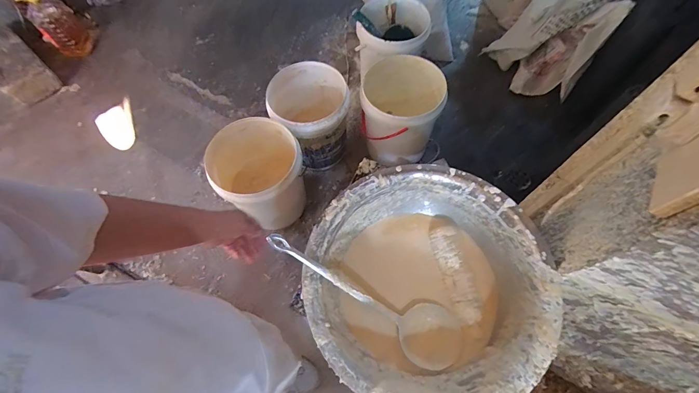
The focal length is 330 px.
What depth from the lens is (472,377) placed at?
57.5 centimetres

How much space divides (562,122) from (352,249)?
4.531 ft

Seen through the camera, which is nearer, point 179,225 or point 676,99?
point 676,99

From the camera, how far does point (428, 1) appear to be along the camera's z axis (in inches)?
69.08

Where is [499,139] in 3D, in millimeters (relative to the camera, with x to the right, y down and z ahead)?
(723, -277, 1586)

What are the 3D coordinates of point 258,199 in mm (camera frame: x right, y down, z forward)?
(-287, 11, 1043)

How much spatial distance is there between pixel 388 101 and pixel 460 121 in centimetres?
45.8

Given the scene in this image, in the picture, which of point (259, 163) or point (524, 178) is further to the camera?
point (524, 178)

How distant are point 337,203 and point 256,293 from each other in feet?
2.655

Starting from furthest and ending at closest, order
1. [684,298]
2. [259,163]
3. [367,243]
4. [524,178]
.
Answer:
[524,178]
[259,163]
[367,243]
[684,298]

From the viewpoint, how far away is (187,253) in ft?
4.425

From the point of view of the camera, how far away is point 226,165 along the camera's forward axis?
1240mm

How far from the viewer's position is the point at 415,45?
1364 mm

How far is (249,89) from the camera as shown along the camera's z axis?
1611 mm

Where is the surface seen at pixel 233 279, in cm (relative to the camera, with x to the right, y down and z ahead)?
(-45.9, 33.1, 130.7)

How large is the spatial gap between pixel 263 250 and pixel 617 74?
5.748 ft

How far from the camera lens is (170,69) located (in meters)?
1.613

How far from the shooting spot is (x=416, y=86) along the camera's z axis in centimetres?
137.3

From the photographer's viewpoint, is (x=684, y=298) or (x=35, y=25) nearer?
(x=684, y=298)

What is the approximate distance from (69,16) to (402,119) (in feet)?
5.475

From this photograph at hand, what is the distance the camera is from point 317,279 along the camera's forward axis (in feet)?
1.979

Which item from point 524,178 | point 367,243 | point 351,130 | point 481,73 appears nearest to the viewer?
point 367,243

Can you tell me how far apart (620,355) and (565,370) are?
0.341 metres
